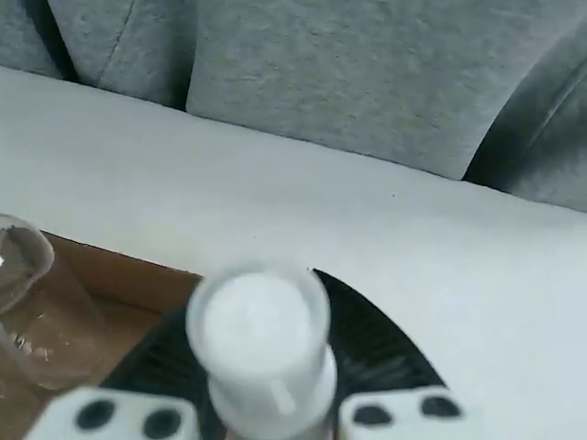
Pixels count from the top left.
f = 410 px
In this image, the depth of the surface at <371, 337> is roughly ten centimetres.
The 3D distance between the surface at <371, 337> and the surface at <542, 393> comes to seventeen centimetres.
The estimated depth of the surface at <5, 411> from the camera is eighteen centimetres.
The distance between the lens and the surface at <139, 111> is thirty centimetres.
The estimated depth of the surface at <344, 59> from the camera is twenty-two centimetres.
